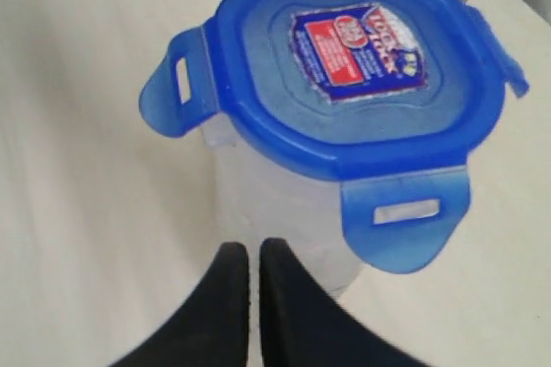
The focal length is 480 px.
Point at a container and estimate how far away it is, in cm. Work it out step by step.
Pixel: (348, 81)
Endpoints: (188, 30), (470, 194)
Span in pixels = sqrt((470 - 188)**2 + (194 - 30)**2) = 326 px
Physical span ~ 9.1 cm
Depth = focal length * physical span / span in pixels = 480 * 9.1 / 326 = 13.4 cm
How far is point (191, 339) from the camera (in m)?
0.072
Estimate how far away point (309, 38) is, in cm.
14.4
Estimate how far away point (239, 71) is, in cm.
13.6
